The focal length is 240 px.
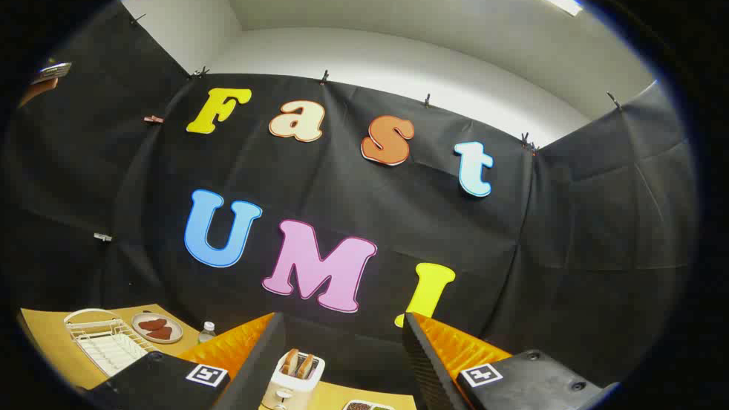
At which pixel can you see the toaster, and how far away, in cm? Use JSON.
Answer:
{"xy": [292, 382], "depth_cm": 39.7}

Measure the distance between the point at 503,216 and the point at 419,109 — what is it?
625mm

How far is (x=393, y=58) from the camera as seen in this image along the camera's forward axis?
1114 mm

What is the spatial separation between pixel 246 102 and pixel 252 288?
3.009ft

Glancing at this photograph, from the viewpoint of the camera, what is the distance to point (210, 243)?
771mm

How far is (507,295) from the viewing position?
2.595 feet

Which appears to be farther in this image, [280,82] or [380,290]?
[280,82]

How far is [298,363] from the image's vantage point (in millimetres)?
503

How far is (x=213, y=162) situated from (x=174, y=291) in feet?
2.118

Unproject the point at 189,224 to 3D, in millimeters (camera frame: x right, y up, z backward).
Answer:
(-687, -79, -779)

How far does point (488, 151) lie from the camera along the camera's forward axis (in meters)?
0.948

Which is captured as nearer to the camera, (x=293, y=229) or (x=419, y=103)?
(x=293, y=229)

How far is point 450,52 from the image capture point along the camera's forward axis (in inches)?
45.93

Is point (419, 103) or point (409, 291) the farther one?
point (419, 103)

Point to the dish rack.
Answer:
(104, 343)

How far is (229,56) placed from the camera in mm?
1092

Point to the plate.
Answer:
(157, 328)

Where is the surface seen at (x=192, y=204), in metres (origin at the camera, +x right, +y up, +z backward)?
(-0.684, 0.013, -0.800)

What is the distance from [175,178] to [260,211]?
1.554 feet

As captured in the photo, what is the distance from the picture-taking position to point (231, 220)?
79.8cm
